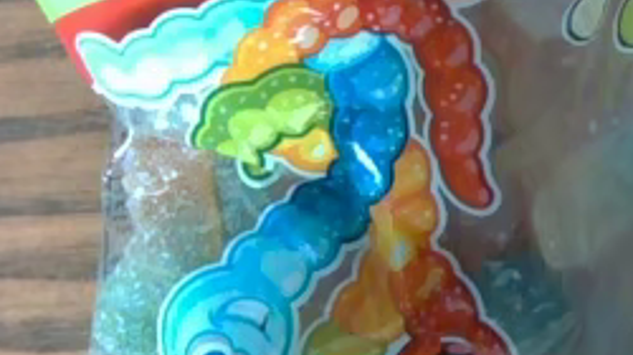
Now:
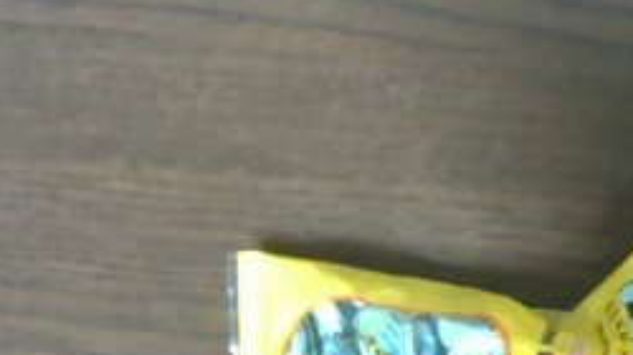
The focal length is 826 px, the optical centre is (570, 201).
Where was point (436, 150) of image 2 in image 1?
out of view
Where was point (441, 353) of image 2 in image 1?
out of view
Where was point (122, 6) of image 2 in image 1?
out of view
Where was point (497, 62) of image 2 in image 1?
out of view
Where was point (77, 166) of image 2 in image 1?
out of view
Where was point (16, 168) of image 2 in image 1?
out of view
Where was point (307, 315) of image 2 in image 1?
out of view
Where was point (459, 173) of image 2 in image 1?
out of view
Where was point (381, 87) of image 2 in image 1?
out of view
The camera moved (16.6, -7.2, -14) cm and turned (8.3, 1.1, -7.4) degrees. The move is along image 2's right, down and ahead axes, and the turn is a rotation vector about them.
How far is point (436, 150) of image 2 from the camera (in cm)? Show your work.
In image 1: out of view, so can't triangulate
Estimated depth ≈ 28.4 cm
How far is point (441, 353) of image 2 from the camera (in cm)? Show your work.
In image 1: out of view, so can't triangulate
Estimated depth ≈ 23.5 cm
